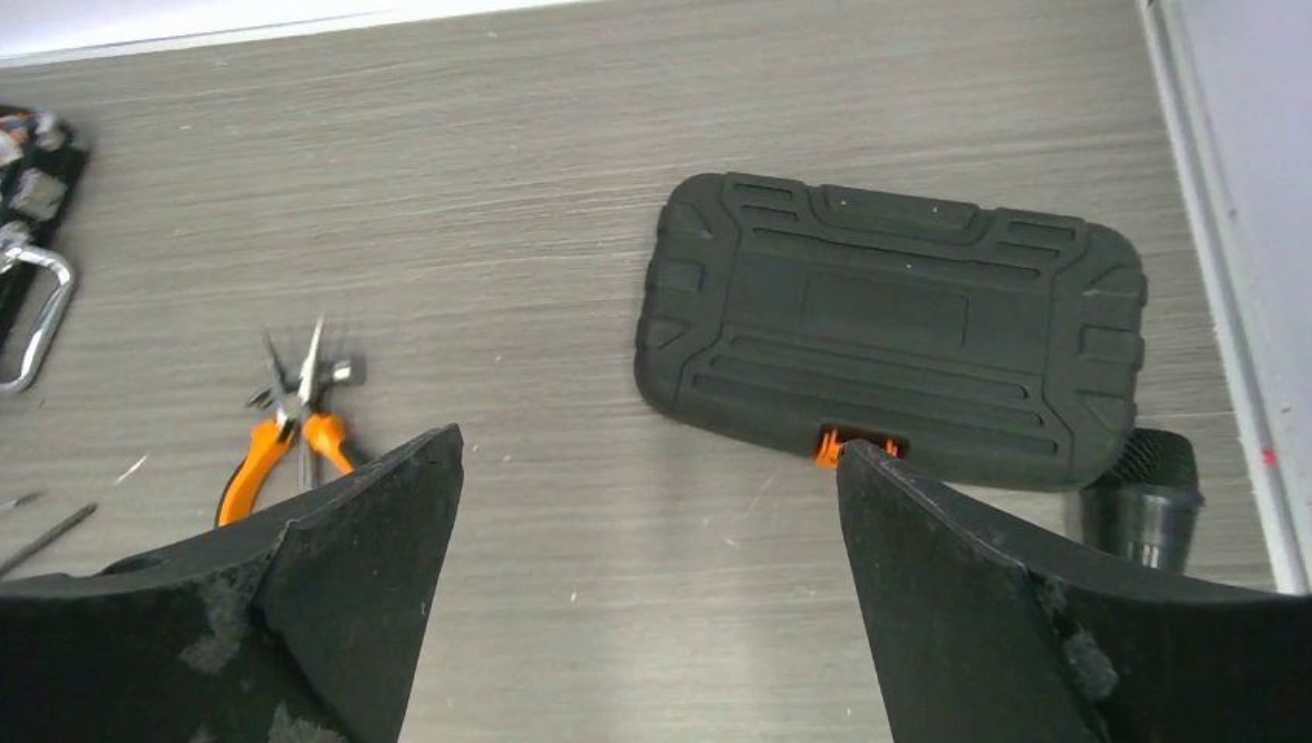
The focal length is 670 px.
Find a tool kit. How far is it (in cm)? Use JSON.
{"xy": [42, 147], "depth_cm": 47.1}
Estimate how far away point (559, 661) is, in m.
0.378
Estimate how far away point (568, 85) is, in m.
0.476
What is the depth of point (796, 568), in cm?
37.7
